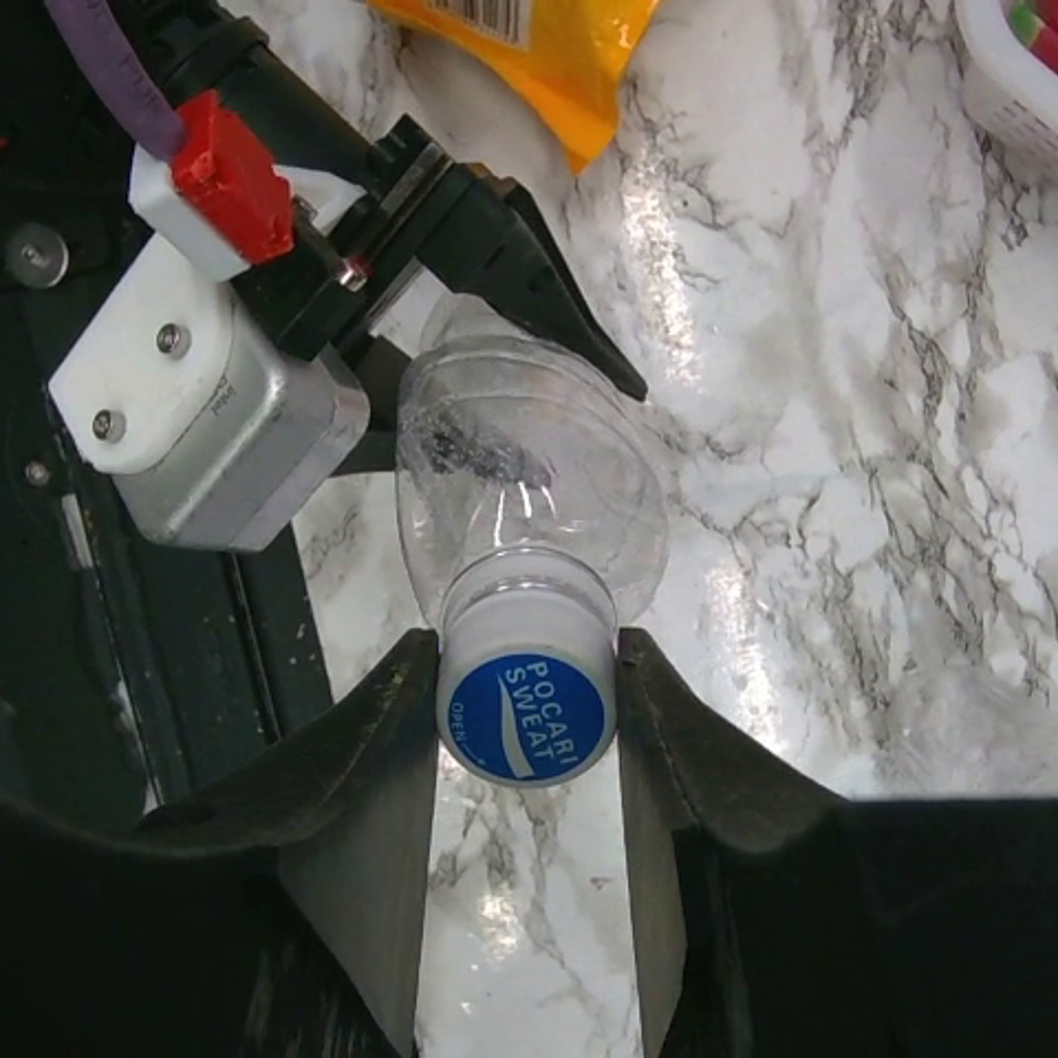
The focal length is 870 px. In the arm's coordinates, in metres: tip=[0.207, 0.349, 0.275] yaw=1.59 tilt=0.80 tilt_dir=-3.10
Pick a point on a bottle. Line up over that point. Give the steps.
Bottle: at (532, 519)
Spot straight below the gripper: (530, 647)
Offset right in the image ≈ -0.001 m
Offset up in the image ≈ 0.021 m
Image right, in the arm's axes = (cos(yaw), sin(yaw)) = (cos(1.59), sin(1.59)) = (-0.019, 1.000)
Image up, in the arm's axes = (-sin(yaw), cos(yaw)) = (-1.000, -0.019)
Move = offset right × image right + offset up × image up = -0.001 × (-0.019, 1.000) + 0.021 × (-1.000, -0.019) = (-0.021, -0.001) m
Target = tip + move = (0.207, 0.349) + (-0.021, -0.001) = (0.186, 0.348) m
Length of the move = √((-0.021)² + (-0.001)²) = 0.021 m
Lined up to begin with (within 0.02 m)? 0.021 ≥ 0.02, so no
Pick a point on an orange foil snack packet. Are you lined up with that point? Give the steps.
Orange foil snack packet: at (563, 54)
Spot straight below the gripper: (530, 647)
Offset right in the image ≈ 0.003 m
Offset up in the image ≈ 0.186 m
Image right, in the arm's axes = (cos(yaw), sin(yaw)) = (cos(1.59), sin(1.59)) = (-0.019, 1.000)
Image up, in the arm's axes = (-sin(yaw), cos(yaw)) = (-1.000, -0.019)
Move = offset right × image right + offset up × image up = 0.003 × (-0.019, 1.000) + 0.186 × (-1.000, -0.019) = (-0.186, -0.001) m
Target = tip + move = (0.207, 0.349) + (-0.186, -0.001) = (0.021, 0.348) m
Length of the move = √((-0.186)² + (-0.001)²) = 0.186 m
Lined up (within 0.02 m)? 0.186 ≥ 0.02, so no
